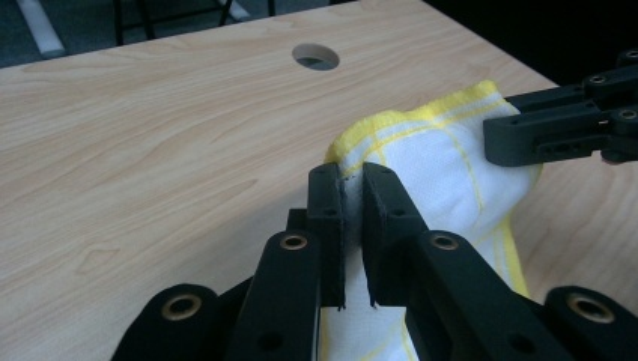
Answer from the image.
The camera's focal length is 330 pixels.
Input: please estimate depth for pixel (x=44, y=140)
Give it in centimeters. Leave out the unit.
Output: 21.7
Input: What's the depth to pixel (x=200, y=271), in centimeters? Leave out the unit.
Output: 18.3
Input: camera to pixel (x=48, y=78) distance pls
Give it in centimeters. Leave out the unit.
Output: 25.3
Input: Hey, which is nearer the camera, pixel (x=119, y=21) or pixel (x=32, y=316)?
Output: pixel (x=32, y=316)
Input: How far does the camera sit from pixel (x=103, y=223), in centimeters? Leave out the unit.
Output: 19.0
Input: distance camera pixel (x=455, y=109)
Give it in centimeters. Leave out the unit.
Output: 14.1
